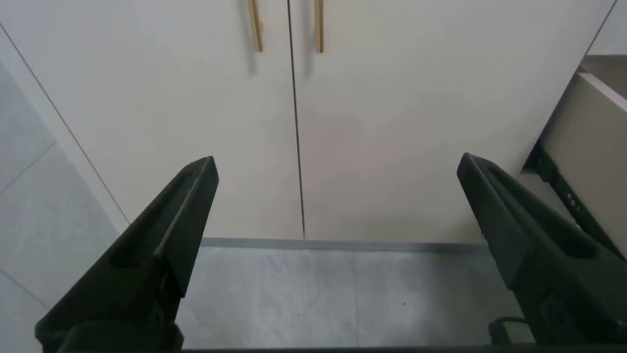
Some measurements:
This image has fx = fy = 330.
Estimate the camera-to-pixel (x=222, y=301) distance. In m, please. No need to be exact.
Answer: 0.74
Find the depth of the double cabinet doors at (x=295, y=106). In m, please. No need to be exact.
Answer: 0.51
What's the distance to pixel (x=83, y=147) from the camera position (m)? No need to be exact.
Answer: 0.57
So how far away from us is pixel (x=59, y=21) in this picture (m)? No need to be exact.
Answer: 0.43
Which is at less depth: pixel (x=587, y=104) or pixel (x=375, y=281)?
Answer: pixel (x=587, y=104)
